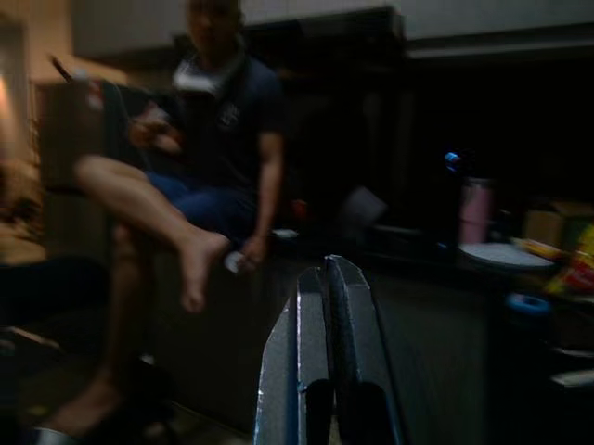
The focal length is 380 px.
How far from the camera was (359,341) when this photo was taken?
74 mm

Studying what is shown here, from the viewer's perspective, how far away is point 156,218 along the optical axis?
3.059ft

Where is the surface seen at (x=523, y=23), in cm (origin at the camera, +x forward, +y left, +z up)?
(96.2, -58.0, 49.8)

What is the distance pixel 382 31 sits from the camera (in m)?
1.039

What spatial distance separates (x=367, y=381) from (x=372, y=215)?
39.52 inches

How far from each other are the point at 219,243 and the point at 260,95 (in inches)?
19.00

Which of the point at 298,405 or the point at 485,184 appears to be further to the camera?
the point at 485,184

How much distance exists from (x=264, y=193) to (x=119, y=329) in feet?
1.846

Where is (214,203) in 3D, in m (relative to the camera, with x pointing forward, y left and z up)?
(1.125, 0.251, 0.041)

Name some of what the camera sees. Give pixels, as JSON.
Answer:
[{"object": "person", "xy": [209, 158]}]

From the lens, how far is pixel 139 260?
100.0cm

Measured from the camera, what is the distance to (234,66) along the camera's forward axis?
1.120 m

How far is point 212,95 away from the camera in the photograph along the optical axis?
3.641 ft

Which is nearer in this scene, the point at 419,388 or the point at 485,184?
the point at 419,388

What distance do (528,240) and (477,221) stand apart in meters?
0.140

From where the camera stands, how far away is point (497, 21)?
988mm

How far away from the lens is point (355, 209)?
1.081 m
